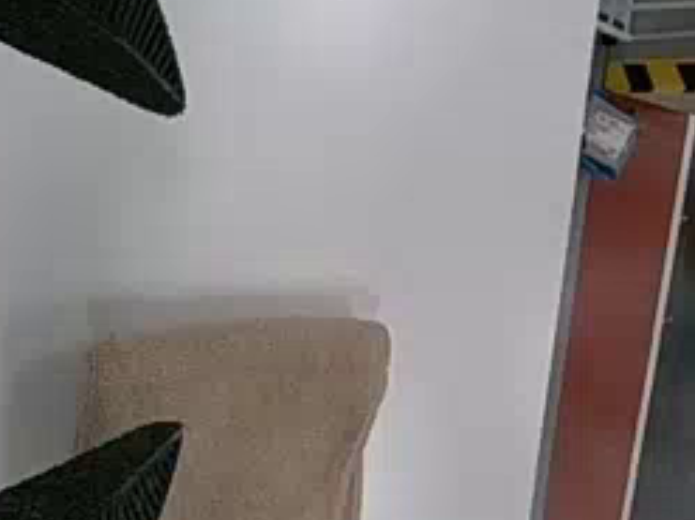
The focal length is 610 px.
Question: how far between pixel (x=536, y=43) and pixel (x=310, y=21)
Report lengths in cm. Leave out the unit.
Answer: 20.9

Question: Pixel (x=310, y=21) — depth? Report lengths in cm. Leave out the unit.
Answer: 33.1

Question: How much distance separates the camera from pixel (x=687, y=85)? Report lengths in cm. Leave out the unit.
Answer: 186.1

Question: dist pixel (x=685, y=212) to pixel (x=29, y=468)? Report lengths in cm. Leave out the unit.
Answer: 306.9

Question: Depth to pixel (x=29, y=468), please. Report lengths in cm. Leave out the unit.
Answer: 28.2

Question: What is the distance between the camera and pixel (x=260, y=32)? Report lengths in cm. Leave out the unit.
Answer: 31.4

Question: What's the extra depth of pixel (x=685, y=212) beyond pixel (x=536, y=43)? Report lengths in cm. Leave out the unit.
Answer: 231.3

